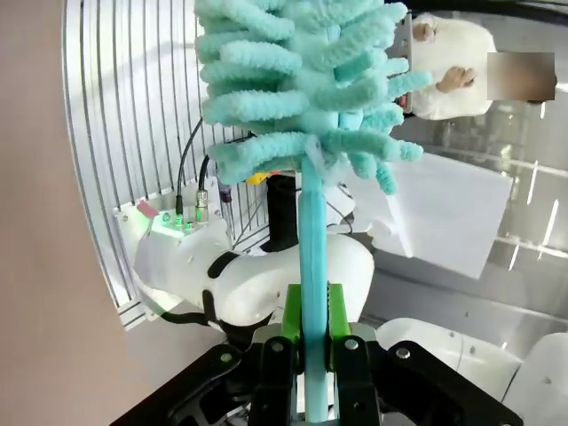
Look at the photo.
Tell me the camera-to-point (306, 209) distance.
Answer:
4.3 inches
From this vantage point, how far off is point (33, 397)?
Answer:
10.8 inches
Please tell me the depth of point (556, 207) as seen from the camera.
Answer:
69.0 inches
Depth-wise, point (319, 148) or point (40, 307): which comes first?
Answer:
Point (319, 148)
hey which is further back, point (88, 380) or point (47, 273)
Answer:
Point (88, 380)
